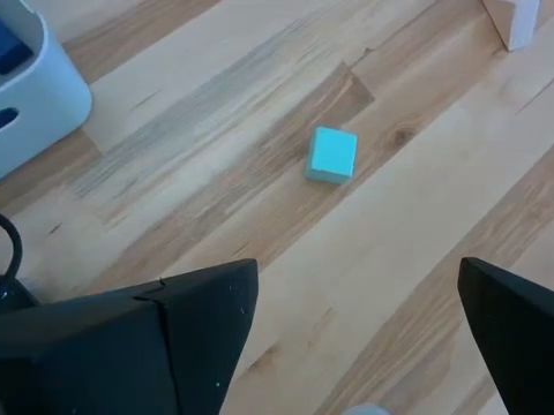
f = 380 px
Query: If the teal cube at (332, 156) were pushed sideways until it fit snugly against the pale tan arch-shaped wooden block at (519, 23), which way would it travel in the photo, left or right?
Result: right
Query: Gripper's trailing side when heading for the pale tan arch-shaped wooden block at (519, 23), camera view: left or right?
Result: left
